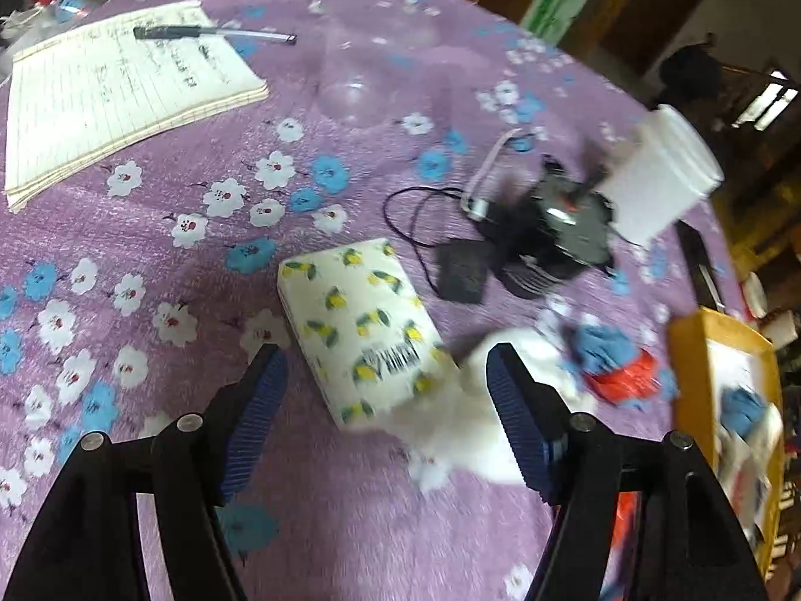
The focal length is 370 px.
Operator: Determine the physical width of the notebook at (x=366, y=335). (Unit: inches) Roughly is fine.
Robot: 2
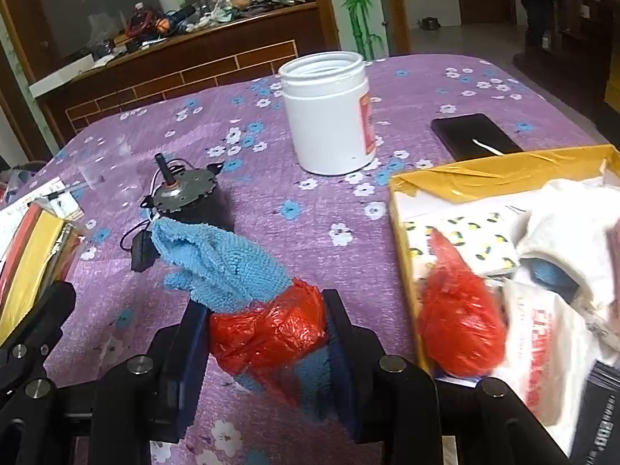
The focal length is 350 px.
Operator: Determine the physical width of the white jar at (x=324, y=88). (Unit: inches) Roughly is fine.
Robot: 3
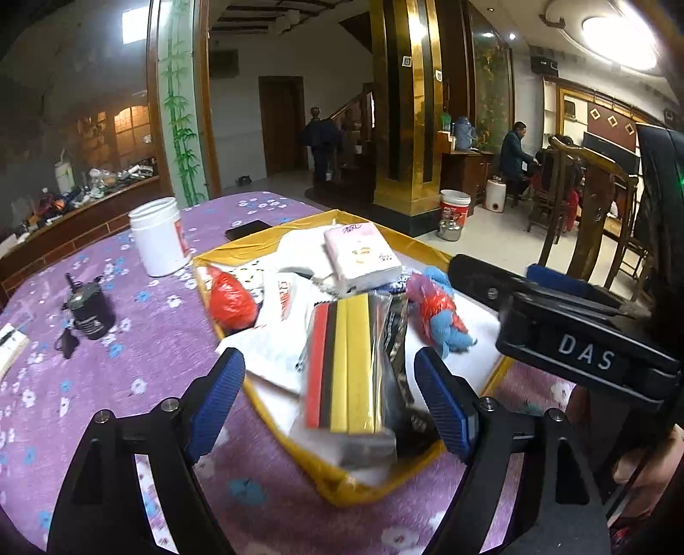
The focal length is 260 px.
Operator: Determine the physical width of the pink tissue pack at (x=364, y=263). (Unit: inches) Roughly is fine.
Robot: 2
